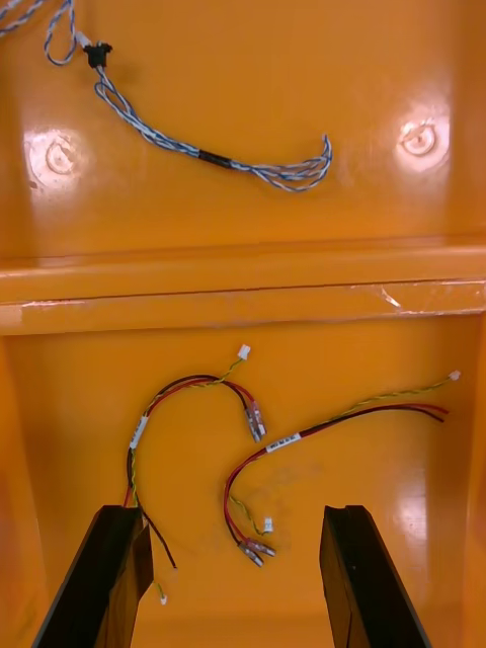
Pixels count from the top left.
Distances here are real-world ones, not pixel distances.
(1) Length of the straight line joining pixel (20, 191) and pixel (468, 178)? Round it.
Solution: 26 cm
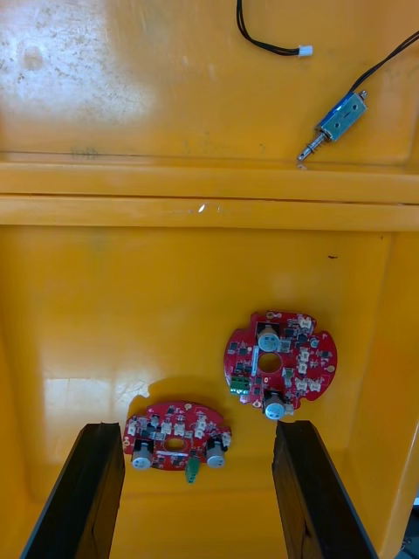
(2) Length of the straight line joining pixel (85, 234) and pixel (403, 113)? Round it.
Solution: 24 cm
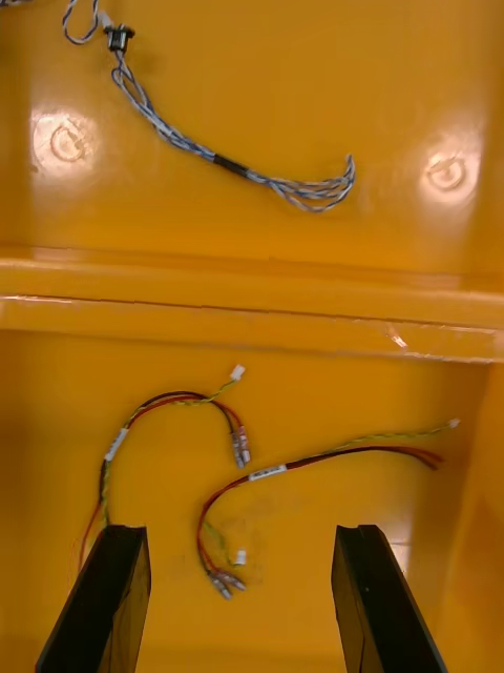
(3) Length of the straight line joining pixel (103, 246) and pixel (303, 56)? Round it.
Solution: 15 cm
